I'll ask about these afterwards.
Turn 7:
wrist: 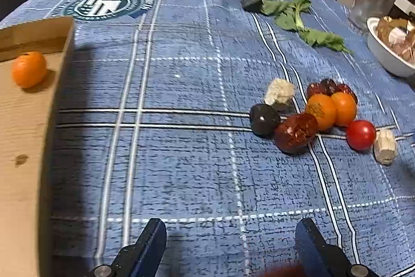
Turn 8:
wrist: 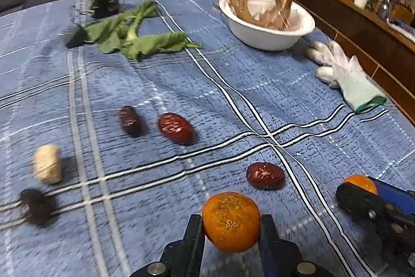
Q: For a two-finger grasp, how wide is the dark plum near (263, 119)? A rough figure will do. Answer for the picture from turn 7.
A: Roughly 2 cm.
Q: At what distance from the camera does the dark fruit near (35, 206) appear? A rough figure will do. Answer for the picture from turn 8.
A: Roughly 12 cm.
